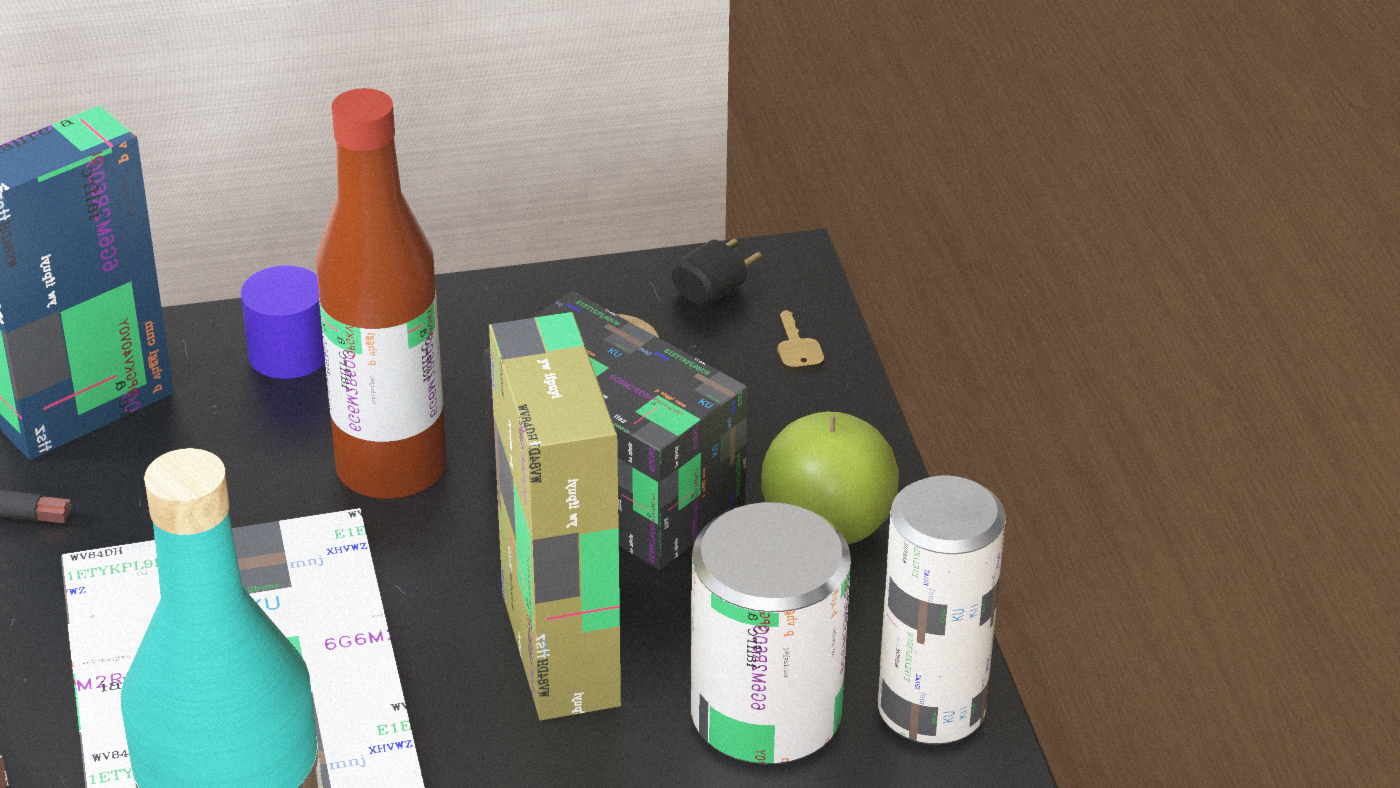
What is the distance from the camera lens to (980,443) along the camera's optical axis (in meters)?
2.83

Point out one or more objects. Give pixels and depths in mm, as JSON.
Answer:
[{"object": "can", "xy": [768, 632], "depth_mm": 1301}, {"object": "box", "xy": [557, 513], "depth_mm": 1300}]

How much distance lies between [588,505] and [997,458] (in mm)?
1546

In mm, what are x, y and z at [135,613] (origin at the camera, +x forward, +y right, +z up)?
(1412, -282, -110)

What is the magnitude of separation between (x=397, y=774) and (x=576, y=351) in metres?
0.22

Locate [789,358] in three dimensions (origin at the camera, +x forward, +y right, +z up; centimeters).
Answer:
(159.8, 5.1, 2.0)

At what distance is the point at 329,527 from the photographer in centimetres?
146.2

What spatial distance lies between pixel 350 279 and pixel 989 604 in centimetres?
36.1

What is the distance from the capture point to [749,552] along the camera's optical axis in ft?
4.32

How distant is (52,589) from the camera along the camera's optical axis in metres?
1.45

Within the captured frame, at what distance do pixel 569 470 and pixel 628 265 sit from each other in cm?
40.1

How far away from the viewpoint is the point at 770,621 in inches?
51.05

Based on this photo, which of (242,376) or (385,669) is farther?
(242,376)

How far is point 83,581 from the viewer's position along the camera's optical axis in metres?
1.43

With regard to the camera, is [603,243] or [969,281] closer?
[603,243]

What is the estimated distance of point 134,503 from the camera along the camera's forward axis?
1.50 meters

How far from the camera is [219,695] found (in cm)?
110.4
